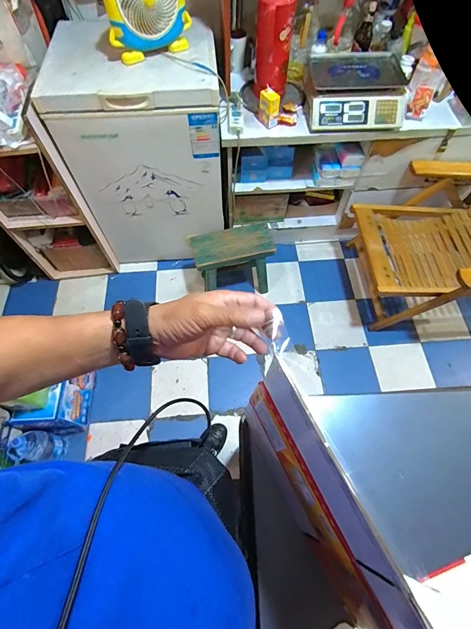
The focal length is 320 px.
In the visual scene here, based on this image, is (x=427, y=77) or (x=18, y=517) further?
(x=427, y=77)

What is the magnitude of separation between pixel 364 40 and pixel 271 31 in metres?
0.414

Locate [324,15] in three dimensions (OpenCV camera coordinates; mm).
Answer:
(339, -1139, 1213)

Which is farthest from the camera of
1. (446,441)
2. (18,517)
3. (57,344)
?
(446,441)

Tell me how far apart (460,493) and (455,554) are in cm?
9.1

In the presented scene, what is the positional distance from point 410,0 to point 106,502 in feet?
5.862

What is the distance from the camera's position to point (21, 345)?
28.7cm

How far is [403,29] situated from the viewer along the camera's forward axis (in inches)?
46.79

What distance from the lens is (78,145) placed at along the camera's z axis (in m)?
1.049

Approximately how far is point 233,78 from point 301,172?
48.7 centimetres

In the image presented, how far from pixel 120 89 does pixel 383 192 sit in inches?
44.20

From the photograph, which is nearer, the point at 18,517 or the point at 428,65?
the point at 18,517

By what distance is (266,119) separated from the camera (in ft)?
3.793

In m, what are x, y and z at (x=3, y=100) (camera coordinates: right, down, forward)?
(-0.702, -0.649, 0.964)

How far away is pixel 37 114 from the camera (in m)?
0.959

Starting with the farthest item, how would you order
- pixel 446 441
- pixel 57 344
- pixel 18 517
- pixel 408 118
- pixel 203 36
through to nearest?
pixel 408 118 > pixel 203 36 > pixel 446 441 > pixel 57 344 > pixel 18 517

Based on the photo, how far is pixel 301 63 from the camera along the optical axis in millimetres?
1257

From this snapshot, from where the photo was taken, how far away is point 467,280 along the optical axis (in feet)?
3.502

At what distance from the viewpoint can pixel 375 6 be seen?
3.816 ft

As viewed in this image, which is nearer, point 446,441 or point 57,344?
point 57,344

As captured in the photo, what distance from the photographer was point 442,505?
0.543m

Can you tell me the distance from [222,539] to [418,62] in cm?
162.6

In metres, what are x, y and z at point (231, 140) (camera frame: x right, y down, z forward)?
(-0.014, -0.633, 1.160)
